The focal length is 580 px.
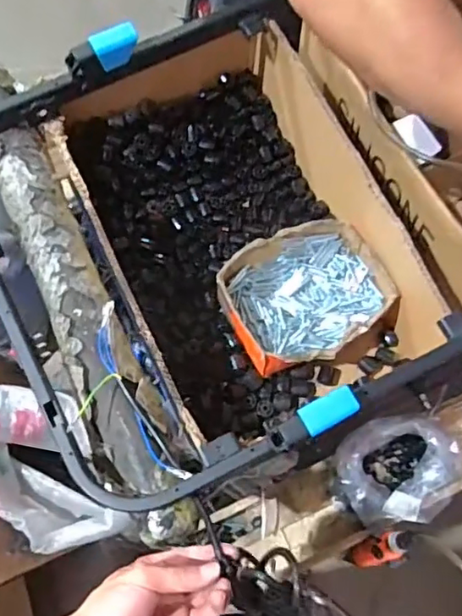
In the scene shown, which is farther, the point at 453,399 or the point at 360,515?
the point at 453,399

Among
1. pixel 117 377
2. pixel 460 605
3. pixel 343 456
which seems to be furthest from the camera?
pixel 460 605

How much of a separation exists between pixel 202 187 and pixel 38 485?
0.472 meters

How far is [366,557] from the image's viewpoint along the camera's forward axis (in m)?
0.868

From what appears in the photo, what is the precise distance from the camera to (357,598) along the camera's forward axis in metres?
1.312

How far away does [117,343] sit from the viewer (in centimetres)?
61.4

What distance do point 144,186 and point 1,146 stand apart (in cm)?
20.2

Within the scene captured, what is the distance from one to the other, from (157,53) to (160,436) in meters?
0.467

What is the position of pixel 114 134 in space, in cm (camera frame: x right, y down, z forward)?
(-16.1, -24.0, 81.6)

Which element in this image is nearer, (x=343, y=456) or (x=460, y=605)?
(x=343, y=456)

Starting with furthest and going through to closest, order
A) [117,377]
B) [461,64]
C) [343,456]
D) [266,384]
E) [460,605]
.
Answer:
[460,605] > [343,456] > [266,384] > [117,377] > [461,64]

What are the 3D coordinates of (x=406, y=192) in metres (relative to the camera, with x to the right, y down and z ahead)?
(0.223, -0.146, 0.758)

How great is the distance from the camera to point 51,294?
62.9 centimetres

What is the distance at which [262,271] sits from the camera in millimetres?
776

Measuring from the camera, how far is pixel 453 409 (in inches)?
36.65

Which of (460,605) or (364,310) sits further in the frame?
(460,605)

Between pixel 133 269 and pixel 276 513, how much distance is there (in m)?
0.426

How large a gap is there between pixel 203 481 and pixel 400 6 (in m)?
0.415

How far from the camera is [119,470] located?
0.571 metres

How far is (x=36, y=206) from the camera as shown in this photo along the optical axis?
0.665 metres

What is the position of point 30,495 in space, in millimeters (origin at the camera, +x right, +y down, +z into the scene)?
(-266, 248, 750)

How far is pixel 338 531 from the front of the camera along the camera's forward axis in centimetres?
86.3

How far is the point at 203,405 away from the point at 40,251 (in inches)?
10.26
